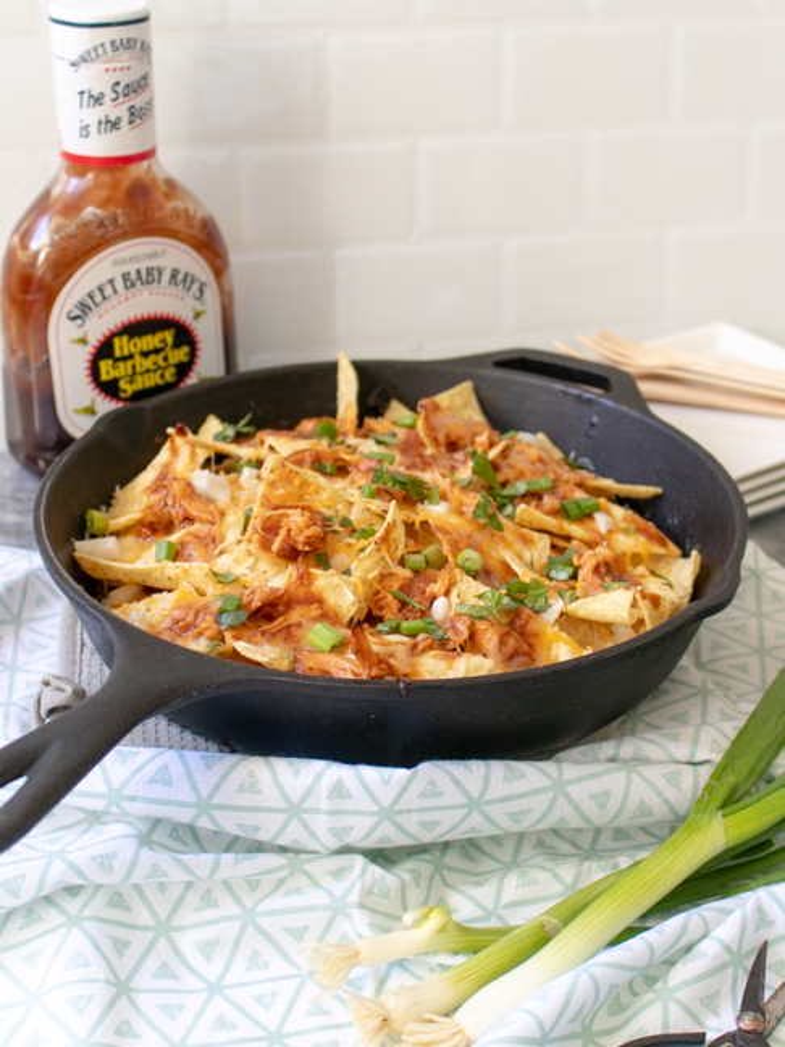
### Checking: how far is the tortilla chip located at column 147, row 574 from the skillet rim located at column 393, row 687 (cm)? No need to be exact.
Just about 13 cm.

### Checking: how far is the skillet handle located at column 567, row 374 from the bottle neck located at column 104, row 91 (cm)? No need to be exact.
Approximately 23 cm.

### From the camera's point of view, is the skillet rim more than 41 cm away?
yes

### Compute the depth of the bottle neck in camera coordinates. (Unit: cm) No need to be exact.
Roughly 76 cm.

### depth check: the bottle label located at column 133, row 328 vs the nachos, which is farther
The farther one is the bottle label.

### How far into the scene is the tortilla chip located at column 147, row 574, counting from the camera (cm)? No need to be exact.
It's 68 cm away.

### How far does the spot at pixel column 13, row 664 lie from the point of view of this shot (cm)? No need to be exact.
Looks like 72 cm.

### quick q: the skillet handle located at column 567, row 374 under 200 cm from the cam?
yes

